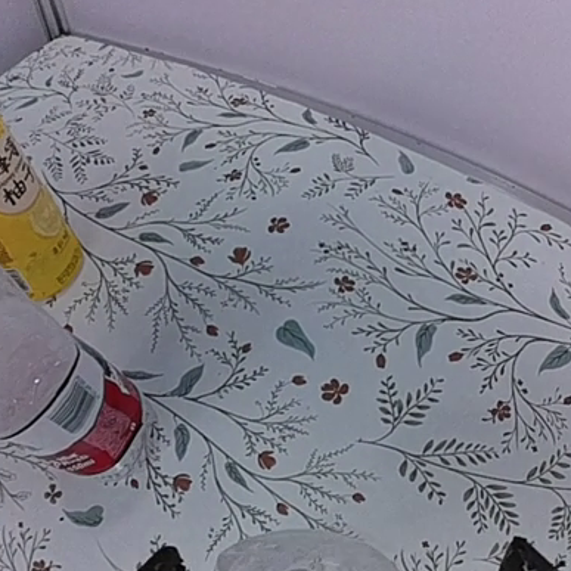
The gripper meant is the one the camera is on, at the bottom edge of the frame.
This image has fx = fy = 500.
Measured left/right from the fingertips, the yellow bottle @ (6, 208) sits 8.2 in to the left.
The remaining forward travel before the fingers are even with the yellow bottle @ (6, 208) is 8.2 in.
According to the wrist camera, the yellow bottle @ (6, 208) sits relative to the claw's center line at 1.3 in up.
